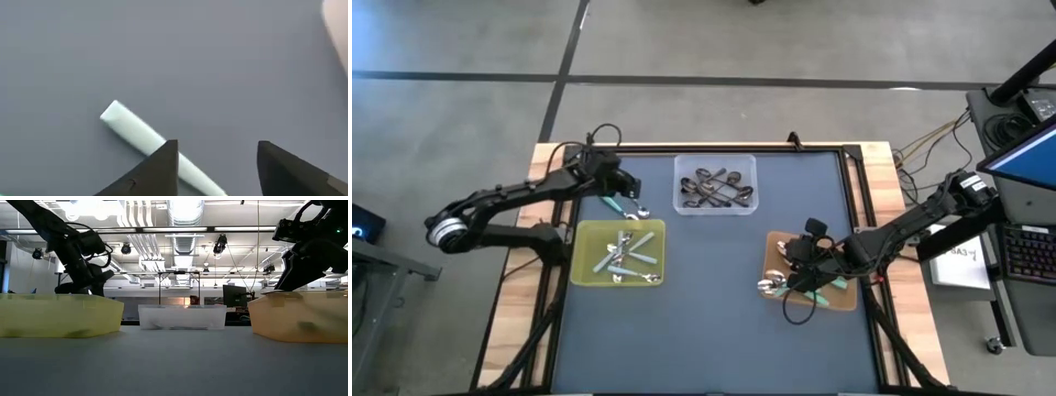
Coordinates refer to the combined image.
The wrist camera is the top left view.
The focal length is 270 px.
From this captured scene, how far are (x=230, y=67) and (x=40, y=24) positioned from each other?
131 millimetres

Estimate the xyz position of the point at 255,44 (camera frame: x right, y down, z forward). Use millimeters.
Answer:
(63, -41, 202)

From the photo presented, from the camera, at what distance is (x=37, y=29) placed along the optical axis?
18.1 centimetres

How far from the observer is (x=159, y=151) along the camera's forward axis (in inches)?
3.66

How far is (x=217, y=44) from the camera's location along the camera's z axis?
197 millimetres

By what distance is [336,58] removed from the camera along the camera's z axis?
21.1cm

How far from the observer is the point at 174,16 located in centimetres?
19.7

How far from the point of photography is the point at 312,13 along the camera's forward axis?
21.8 centimetres

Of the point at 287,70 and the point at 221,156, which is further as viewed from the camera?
the point at 287,70

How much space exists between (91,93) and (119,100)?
1.8cm

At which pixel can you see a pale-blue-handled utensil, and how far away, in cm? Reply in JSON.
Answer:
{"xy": [145, 132], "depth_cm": 16.7}

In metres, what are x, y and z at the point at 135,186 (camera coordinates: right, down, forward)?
(-0.009, 0.022, 0.068)

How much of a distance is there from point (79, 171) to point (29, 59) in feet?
0.25

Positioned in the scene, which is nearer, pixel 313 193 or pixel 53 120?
pixel 313 193

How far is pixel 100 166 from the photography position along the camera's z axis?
0.16m

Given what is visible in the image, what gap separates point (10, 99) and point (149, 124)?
8.4cm

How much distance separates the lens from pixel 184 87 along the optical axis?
18.5 cm
